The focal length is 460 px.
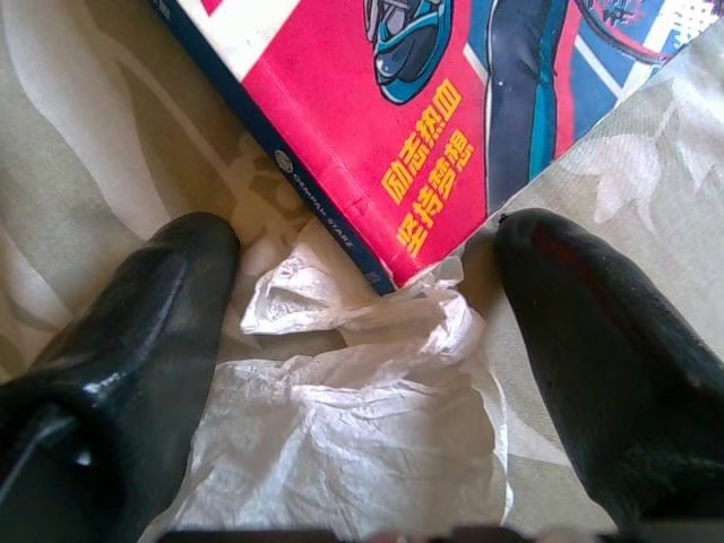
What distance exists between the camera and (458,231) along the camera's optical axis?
0.089 metres

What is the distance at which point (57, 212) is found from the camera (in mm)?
90

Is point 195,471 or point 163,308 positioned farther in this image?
point 195,471

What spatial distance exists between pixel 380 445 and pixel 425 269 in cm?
3.6

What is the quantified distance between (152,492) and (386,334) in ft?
0.158

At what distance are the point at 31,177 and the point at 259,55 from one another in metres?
0.053

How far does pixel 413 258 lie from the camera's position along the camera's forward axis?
0.086 metres

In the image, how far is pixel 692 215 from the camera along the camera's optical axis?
0.112 meters

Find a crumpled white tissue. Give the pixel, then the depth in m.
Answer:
[363, 440], 0.089 m

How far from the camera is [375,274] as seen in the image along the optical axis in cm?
8.7

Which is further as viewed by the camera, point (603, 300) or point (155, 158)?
point (155, 158)

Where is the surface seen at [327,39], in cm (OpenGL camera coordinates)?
(-0.5, 4.0, -7.9)

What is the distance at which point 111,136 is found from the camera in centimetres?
9.1

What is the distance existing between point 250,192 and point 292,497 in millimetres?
62

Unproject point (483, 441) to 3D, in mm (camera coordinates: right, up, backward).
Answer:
(25, -36, -91)

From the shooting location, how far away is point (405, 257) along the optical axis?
3.36 inches

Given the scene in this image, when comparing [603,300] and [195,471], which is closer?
[603,300]

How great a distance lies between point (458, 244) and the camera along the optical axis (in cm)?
9.0
